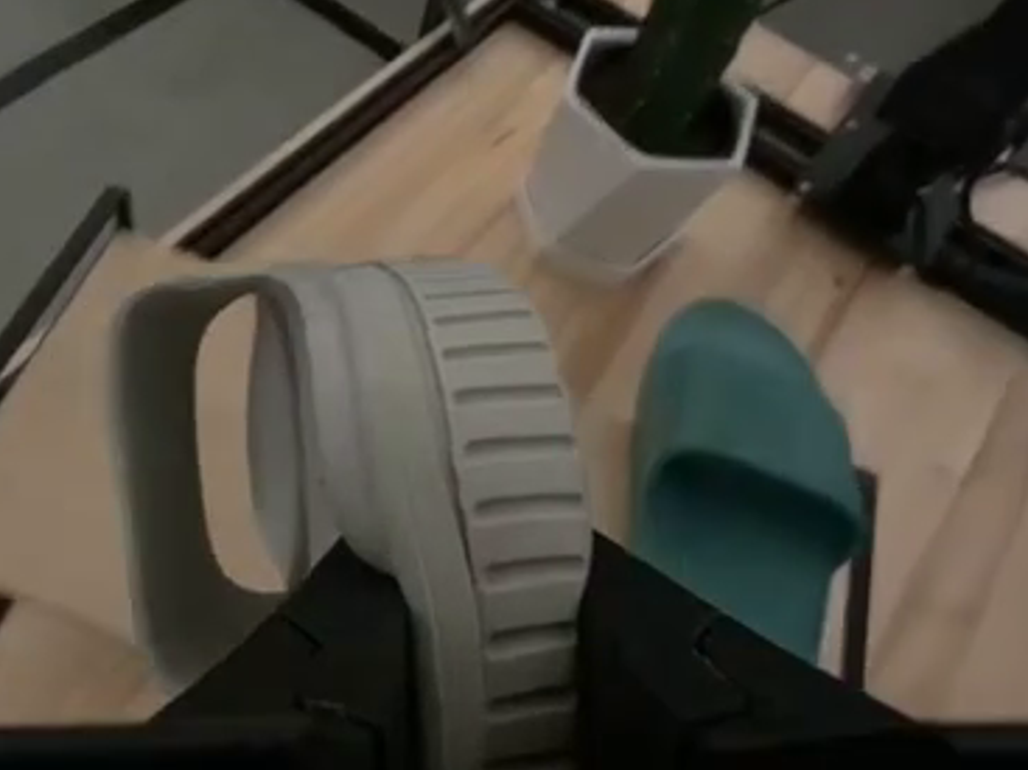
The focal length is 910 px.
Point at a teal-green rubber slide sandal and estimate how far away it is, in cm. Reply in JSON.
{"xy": [749, 499], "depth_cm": 41.7}
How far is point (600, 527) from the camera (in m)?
0.45
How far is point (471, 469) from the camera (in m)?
0.09
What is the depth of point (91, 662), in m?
0.52
